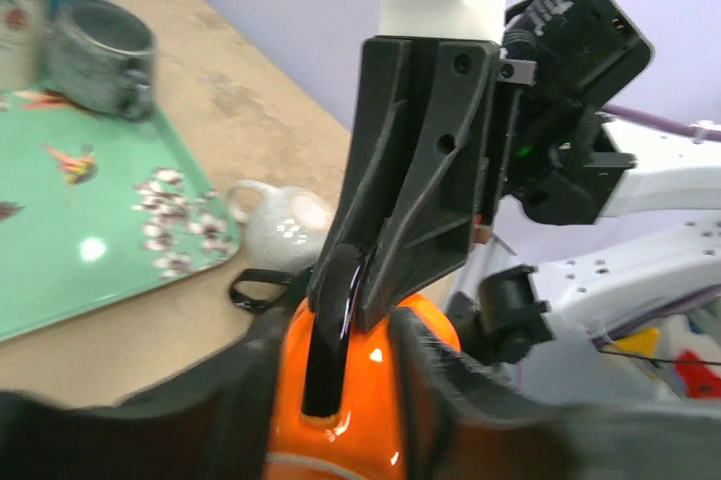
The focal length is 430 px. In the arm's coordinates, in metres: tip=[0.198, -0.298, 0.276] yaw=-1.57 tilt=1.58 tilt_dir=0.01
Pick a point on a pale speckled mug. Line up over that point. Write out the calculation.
Pale speckled mug: pixel (288, 222)
Spot straight below the gripper: below the picture
Gap right in the picture: about 0.028 m
Gap up in the picture: about 0.215 m
Picture right, in the arm's axes = (cos(yaw), sin(yaw)) = (cos(-1.57), sin(-1.57)) = (0.001, -1.000)
Picture up, in the arm's axes = (-sin(yaw), cos(yaw)) = (1.000, 0.001)
Move = gap right * picture right + gap up * picture up = 0.028 * (0.001, -1.000) + 0.215 * (1.000, 0.001) = (0.215, -0.028) m
Target = tip + move = (0.198, -0.298) + (0.215, -0.028) = (0.413, -0.326) m
Distance to move = sqrt(0.215^2 + (-0.028)^2) = 0.217 m
Already lined up (within 0.02 m)? 0.217 >= 0.02, so no
